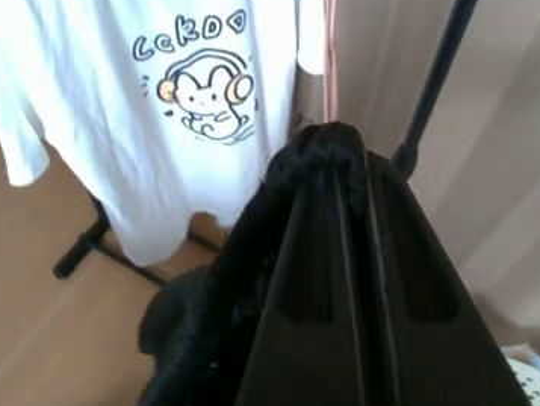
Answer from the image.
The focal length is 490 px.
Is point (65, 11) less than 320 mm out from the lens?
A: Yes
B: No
B
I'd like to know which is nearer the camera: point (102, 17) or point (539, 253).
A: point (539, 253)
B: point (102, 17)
B
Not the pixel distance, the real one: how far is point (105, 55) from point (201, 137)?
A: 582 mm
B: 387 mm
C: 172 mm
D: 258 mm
D
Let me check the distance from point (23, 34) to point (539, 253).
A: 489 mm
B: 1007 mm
B
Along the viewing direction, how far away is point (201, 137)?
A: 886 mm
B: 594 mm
A
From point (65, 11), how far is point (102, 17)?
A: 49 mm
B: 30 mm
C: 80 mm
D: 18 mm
A
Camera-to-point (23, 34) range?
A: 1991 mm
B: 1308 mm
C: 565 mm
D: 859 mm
C
